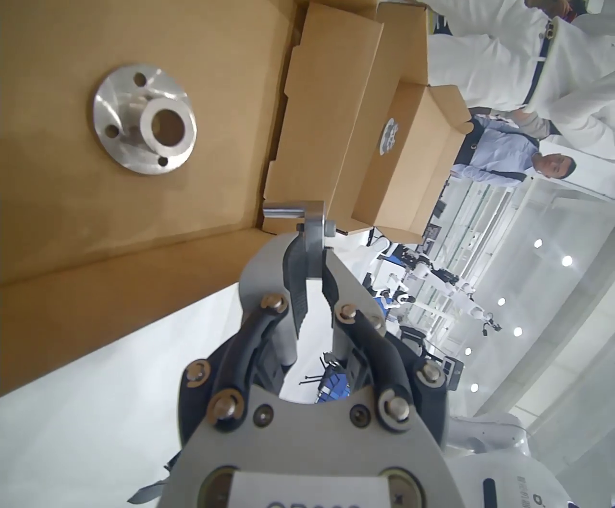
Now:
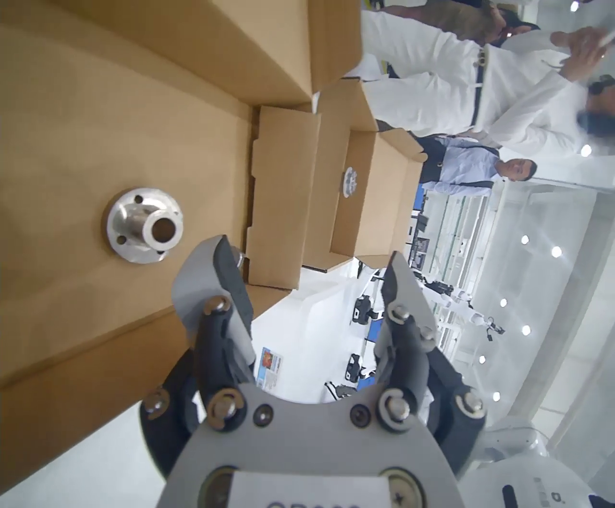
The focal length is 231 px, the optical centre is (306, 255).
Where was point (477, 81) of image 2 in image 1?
[541, 54]
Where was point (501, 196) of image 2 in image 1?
[525, 195]
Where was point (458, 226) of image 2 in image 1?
[474, 218]
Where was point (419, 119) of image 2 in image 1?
[469, 86]
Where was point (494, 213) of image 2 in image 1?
[514, 210]
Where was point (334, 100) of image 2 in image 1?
[391, 29]
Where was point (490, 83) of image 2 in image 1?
[555, 60]
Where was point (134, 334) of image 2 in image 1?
[122, 261]
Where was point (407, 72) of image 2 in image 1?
[464, 31]
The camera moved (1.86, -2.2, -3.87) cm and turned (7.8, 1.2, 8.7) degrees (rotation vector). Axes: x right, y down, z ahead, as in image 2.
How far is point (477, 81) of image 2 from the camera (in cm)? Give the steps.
Same point in image 1: (541, 54)
Lens distortion: too large to triangulate
Depth by eye ≈ 74.0 cm
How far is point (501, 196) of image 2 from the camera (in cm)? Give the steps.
Same point in image 1: (525, 195)
Lens distortion: too large to triangulate
Depth by eye ≈ 417.5 cm
